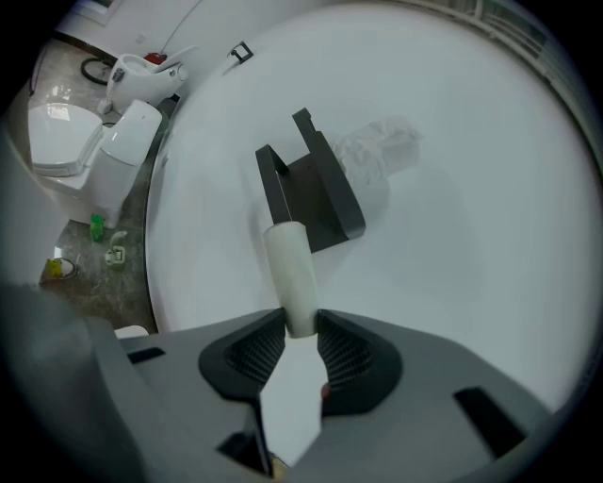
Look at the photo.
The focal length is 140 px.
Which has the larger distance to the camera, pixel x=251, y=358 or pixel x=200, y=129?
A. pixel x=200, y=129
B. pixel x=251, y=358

A

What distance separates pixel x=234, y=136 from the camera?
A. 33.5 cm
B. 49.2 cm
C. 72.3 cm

A

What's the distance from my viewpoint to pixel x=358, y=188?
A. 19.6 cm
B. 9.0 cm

A

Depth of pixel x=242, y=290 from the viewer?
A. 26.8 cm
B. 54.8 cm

A

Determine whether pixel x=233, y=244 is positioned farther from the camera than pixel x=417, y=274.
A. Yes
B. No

A

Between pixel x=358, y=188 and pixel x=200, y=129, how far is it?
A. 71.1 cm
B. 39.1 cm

A

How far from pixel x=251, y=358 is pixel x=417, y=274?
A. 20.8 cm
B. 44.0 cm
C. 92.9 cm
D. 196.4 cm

A

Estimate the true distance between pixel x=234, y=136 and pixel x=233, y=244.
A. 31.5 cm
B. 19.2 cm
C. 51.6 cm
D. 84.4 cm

A

